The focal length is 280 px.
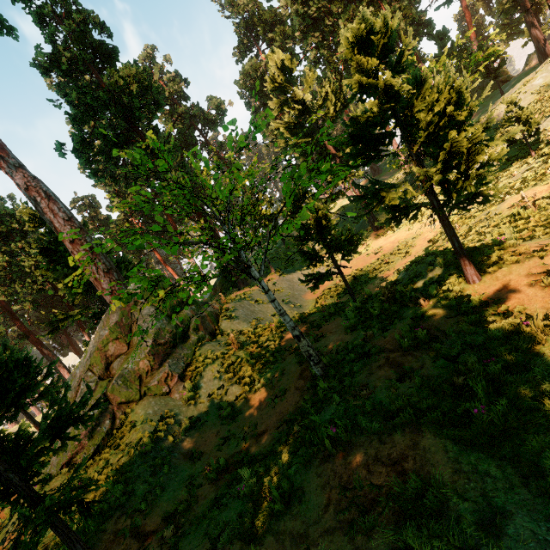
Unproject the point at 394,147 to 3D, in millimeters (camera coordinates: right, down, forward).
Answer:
(13909, -14806, 31906)

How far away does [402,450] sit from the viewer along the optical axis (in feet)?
12.8

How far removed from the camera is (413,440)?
3963 mm

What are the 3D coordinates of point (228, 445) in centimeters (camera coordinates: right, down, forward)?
(-128, 467, 752)

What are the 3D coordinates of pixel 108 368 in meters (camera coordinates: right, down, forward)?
(-6.89, 3.86, 11.40)

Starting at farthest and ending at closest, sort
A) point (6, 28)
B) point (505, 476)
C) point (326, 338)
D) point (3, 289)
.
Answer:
point (3, 289) > point (6, 28) > point (326, 338) > point (505, 476)

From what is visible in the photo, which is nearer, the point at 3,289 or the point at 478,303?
the point at 478,303

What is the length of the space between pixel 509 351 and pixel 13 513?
9.15 metres

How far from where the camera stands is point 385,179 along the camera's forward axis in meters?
38.3

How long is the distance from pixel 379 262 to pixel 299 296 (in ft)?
18.9

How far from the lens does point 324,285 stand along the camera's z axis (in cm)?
2031

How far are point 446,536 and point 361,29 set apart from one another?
7471 millimetres

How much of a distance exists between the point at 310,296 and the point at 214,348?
349 inches

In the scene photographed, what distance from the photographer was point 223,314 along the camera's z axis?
15844 mm

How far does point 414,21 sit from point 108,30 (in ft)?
98.0

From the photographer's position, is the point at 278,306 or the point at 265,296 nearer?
the point at 278,306

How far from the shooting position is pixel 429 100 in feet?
17.0

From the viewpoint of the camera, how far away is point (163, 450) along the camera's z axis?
26.4 ft

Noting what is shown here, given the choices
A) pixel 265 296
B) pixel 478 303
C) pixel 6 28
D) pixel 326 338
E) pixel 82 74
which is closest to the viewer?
pixel 478 303

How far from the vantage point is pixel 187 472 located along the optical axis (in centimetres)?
725

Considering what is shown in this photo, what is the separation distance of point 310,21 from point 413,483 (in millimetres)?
38570

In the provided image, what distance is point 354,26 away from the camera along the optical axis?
525 cm

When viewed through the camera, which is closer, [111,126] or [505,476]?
[505,476]
